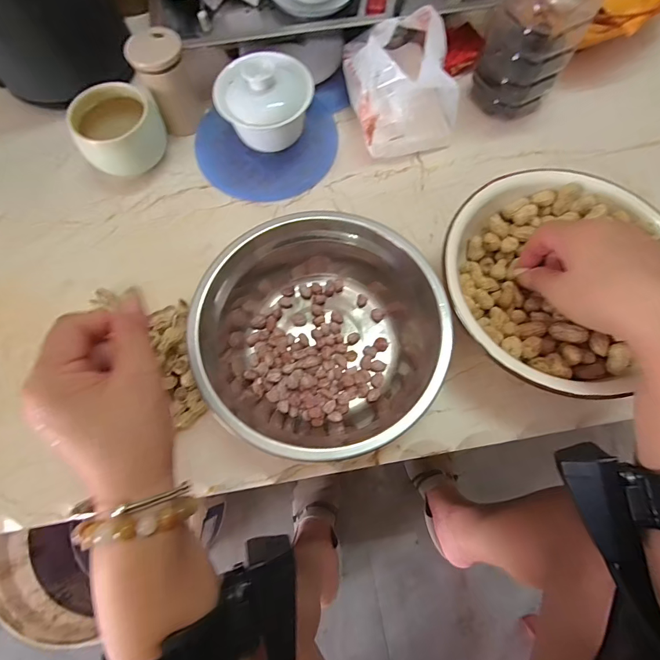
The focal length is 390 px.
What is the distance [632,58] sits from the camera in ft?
1.531

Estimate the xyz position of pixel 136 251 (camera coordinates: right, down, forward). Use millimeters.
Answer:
(-192, -77, 383)

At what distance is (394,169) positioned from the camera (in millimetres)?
415

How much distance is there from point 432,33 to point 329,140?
5.32 inches

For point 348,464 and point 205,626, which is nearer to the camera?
point 205,626

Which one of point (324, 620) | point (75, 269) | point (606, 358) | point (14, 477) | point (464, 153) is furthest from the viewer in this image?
point (324, 620)

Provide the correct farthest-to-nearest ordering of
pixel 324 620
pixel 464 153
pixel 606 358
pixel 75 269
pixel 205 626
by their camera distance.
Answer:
pixel 324 620 → pixel 464 153 → pixel 75 269 → pixel 606 358 → pixel 205 626

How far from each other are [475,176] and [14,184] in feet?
1.625

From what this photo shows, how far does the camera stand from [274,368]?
33.4cm

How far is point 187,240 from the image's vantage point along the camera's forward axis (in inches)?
15.22

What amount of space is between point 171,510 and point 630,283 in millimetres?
290

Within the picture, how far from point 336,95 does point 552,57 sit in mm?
220

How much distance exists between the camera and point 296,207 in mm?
401

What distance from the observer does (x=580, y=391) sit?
0.882ft

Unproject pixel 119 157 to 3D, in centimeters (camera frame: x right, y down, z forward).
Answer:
(-20.8, -17.0, 38.1)

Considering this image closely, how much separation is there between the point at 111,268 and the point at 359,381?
26.7 centimetres

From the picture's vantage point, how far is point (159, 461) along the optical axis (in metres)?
0.207

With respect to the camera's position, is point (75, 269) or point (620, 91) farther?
point (620, 91)

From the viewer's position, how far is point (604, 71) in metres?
0.467

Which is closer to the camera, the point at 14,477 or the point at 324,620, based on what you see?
the point at 14,477

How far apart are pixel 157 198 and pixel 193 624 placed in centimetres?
37.3

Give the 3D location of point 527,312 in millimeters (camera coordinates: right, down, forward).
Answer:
(167, -15, 326)

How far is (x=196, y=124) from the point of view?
42.7 centimetres
